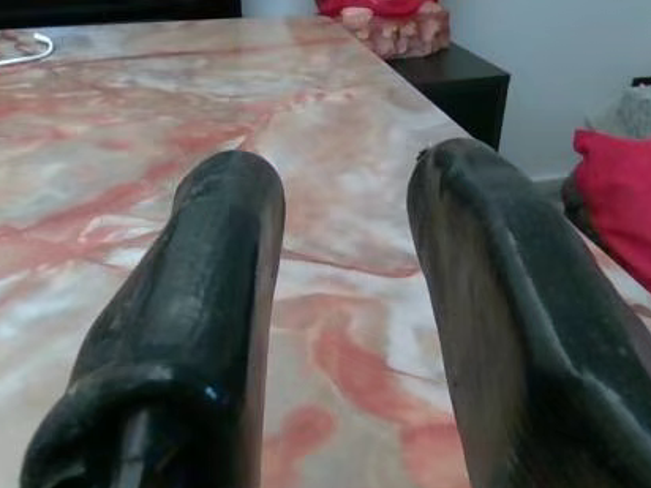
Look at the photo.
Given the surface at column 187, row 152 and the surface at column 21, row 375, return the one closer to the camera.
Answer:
the surface at column 21, row 375
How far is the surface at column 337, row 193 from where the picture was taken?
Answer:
Its depth is about 0.387 m.
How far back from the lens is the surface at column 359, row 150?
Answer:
The camera is 0.445 m from the surface at column 359, row 150.
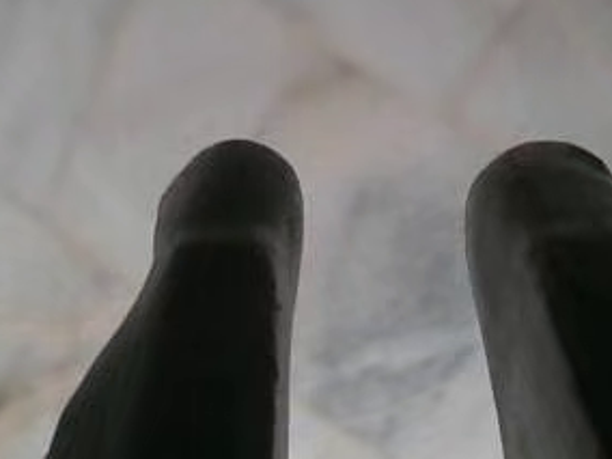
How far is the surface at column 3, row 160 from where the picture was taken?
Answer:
Its depth is about 0.729 m.
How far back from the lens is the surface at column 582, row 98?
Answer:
The camera is 0.600 m from the surface at column 582, row 98.
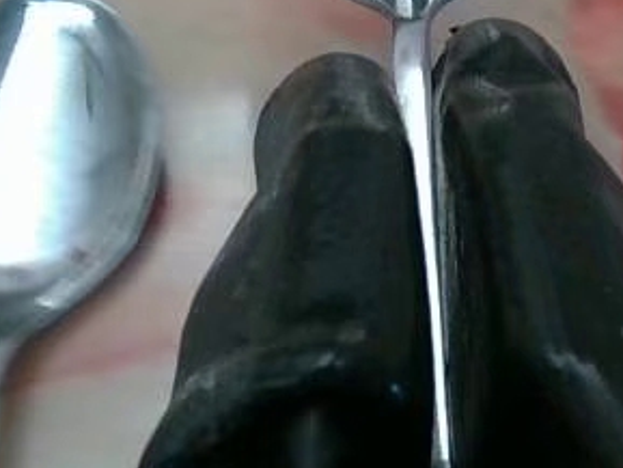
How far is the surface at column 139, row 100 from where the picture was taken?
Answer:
Its depth is about 0.145 m.
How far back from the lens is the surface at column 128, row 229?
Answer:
The camera is 0.136 m from the surface at column 128, row 229.
